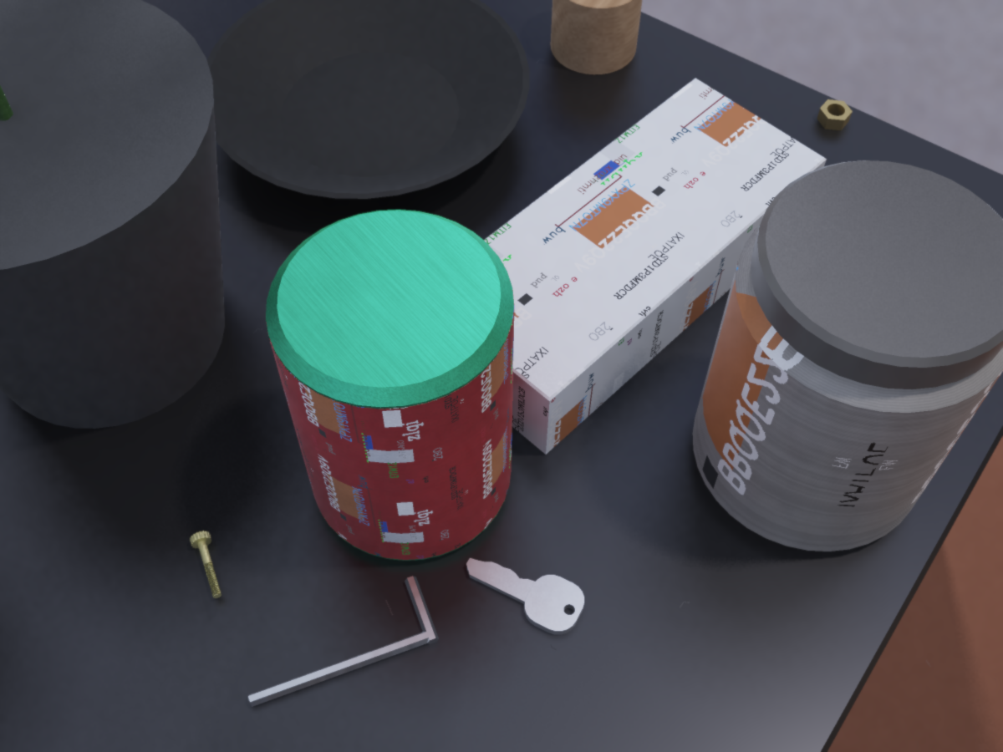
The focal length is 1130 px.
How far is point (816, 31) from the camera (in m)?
0.91
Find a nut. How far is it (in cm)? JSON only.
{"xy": [836, 110], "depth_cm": 53.3}
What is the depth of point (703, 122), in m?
0.48
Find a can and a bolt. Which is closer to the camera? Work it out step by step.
Can: at (399, 378), depth ≈ 31.8 cm
Bolt: at (202, 544), depth ≈ 40.5 cm
Comparison: 31.8 < 40.5
Closer: can
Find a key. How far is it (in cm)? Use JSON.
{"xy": [534, 595], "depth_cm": 39.6}
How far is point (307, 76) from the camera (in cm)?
54.3
